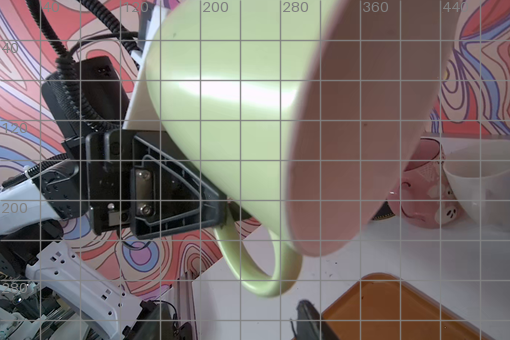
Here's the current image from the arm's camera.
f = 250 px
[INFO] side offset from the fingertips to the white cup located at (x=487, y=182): 31.8 cm to the right
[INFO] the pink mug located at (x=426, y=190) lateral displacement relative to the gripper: 29.8 cm to the right
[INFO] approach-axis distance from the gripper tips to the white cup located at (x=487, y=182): 21.2 cm
